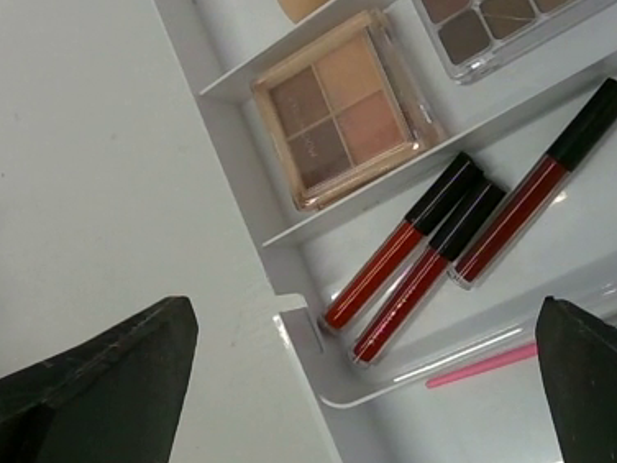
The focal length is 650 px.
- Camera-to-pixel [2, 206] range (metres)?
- 0.431 m from the camera.
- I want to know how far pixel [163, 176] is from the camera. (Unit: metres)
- Pixel [163, 176] sits about 0.367 m away.
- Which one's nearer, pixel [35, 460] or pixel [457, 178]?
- Closer: pixel [35, 460]
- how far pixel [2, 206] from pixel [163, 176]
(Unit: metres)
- Around 0.133 m, point to point.
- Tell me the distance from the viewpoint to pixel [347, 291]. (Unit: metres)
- Around 0.298 m.
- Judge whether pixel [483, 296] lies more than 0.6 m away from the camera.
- no
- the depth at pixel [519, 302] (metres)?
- 0.270 m or so.
